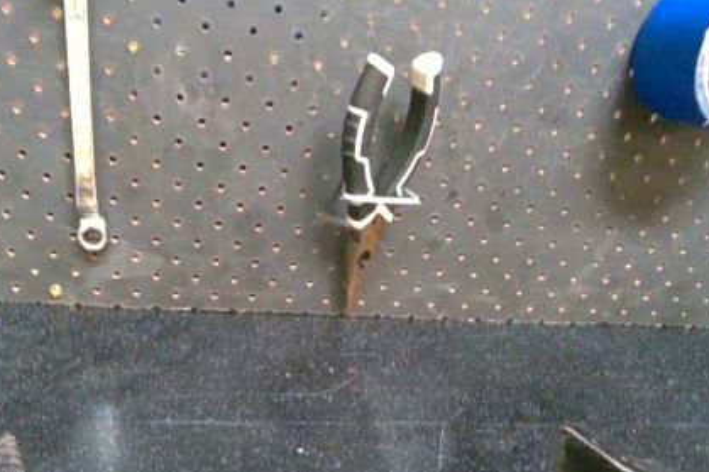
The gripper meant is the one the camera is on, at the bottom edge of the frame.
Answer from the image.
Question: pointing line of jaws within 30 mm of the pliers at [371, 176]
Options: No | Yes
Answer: No

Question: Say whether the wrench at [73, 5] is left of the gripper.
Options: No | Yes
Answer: Yes

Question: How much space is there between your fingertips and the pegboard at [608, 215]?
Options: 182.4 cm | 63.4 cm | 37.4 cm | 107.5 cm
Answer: 37.4 cm

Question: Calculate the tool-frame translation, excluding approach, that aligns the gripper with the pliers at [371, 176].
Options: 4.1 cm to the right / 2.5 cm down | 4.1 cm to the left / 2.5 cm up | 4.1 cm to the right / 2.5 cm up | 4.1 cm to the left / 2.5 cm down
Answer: 4.1 cm to the right / 2.5 cm down

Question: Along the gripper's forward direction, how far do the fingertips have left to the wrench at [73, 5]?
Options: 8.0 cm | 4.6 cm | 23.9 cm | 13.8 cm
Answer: 23.9 cm

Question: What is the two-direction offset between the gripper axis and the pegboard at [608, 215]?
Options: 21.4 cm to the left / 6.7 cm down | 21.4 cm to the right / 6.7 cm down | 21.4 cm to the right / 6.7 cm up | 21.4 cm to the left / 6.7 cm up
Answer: 21.4 cm to the right / 6.7 cm down

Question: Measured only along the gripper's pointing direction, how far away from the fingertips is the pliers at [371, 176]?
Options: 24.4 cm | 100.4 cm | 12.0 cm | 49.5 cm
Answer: 24.4 cm

